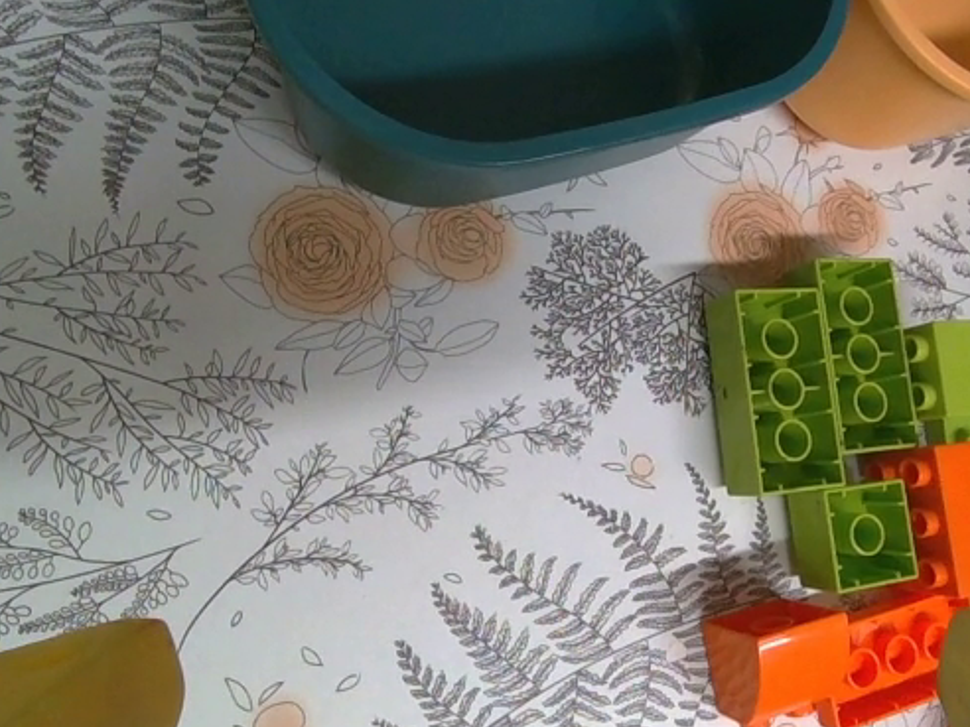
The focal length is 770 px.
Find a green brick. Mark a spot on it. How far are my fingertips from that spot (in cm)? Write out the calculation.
Where the fingertips would meet: pixel (559, 648), depth ≈ 9.4 cm
Green brick: pixel (850, 532), depth ≈ 23.8 cm
Forward = object depth − fingertip depth = 23.8 − 9.4 = 14.4 cm
Right of the fingertips ≈ 9.3 cm
Down from the fingertips ≈ 1.7 cm
Total distance = √(forward² + right² + down²) = √(14.4² + 9.3² + 1.7²) = 17.2 cm
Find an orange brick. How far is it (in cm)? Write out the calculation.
Location: (943, 475)
Opposite edges: (921, 447), (950, 596)
Apparent size = √((950 − 921)² + (596 − 447)²) = 152 px
Actual size ≈ 4.7 cm
Depth = focal length × actual size / apparent size = 770 × 4.7 / 152 = 23.8 cm
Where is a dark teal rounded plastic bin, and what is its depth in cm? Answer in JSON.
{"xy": [480, 46], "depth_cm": 24.3}
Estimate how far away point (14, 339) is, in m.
0.19
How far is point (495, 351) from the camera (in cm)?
23.3
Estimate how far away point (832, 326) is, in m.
0.25
